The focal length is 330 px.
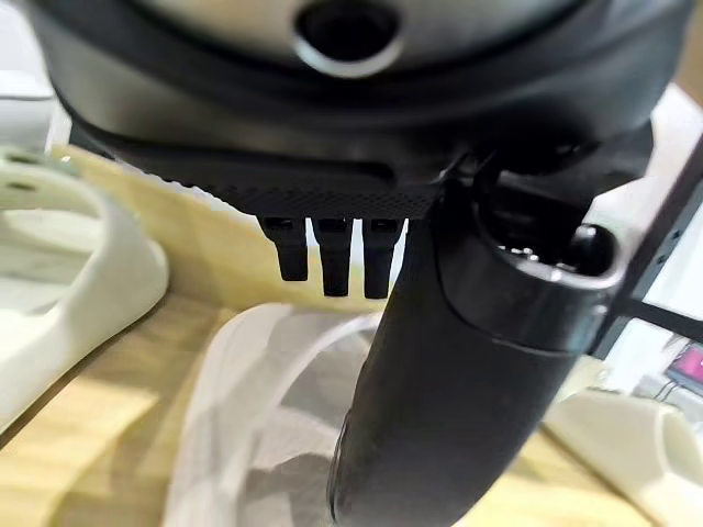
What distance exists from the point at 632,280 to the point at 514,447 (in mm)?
500

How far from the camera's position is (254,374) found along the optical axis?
0.17 metres

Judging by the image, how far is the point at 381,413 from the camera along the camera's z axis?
73 millimetres

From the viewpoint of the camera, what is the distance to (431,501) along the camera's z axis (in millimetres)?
79

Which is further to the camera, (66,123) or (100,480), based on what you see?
(66,123)

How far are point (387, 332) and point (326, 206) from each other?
0.03m

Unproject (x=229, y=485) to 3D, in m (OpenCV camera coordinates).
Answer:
(-0.052, 0.079, 0.125)

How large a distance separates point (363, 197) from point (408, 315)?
25 mm

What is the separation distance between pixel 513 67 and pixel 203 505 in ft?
0.49

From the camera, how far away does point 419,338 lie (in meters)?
0.06

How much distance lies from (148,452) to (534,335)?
150 millimetres

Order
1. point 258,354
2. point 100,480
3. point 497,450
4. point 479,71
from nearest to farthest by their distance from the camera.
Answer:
point 479,71 → point 497,450 → point 100,480 → point 258,354

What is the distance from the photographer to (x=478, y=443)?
66mm

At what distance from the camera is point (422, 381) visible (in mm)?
63

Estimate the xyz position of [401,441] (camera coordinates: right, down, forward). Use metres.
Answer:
(0.007, 0.036, 0.072)

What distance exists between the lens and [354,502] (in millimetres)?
89

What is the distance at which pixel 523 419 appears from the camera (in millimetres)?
61

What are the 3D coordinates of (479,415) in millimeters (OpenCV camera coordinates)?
(21, 26, 62)

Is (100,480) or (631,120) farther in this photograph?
(100,480)

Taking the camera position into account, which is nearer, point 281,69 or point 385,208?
point 281,69

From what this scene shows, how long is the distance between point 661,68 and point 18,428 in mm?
198

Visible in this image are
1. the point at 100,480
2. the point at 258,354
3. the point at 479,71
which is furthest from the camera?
the point at 258,354

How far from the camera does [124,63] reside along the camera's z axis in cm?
4.3
